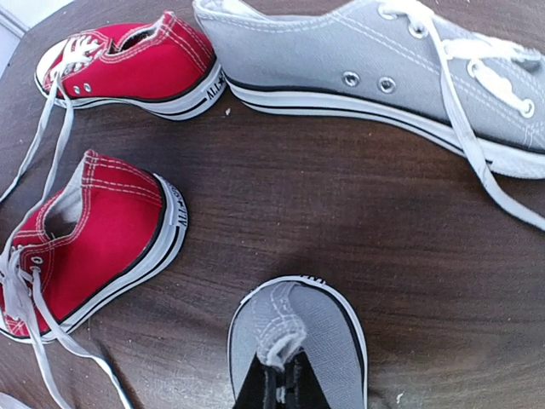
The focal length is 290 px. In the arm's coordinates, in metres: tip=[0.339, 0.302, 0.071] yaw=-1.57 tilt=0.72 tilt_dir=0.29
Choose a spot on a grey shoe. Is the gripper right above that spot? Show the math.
Grey shoe: at (387, 61)
Where the gripper would land: (307, 330)
Offset right in the picture ≈ 0.051 m
Offset up in the picture ≈ 0.119 m
Picture right, in the arm's axes = (cos(yaw), sin(yaw)) = (cos(-1.57), sin(-1.57)) = (0.001, -1.000)
Picture up, in the arm's axes = (-sin(yaw), cos(yaw)) = (1.000, 0.001)
Move = offset right × picture right + offset up × picture up = 0.051 × (0.001, -1.000) + 0.119 × (1.000, 0.001) = (0.119, -0.051) m
Goal = tip + move = (0.339, 0.302) + (0.119, -0.051) = (0.458, 0.251) m
Distance to move = √(0.119² + (-0.051)²) = 0.129 m
Lined up (within 0.02 m)? 0.129 ≥ 0.02, so no
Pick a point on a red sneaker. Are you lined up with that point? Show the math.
Red sneaker: at (159, 67)
Where the gripper would land: (307, 330)
Offset right in the picture ≈ -0.071 m
Offset up in the picture ≈ 0.145 m
Picture right, in the arm's axes = (cos(yaw), sin(yaw)) = (cos(-1.57), sin(-1.57)) = (0.001, -1.000)
Picture up, in the arm's axes = (-sin(yaw), cos(yaw)) = (1.000, 0.001)
Move = offset right × picture right + offset up × picture up = -0.071 × (0.001, -1.000) + 0.145 × (1.000, 0.001) = (0.145, 0.071) m
Goal = tip + move = (0.339, 0.302) + (0.145, 0.071) = (0.484, 0.373) m
Distance to move = √(0.145² + 0.071²) = 0.161 m
Lined up (within 0.02 m)? 0.161 ≥ 0.02, so no
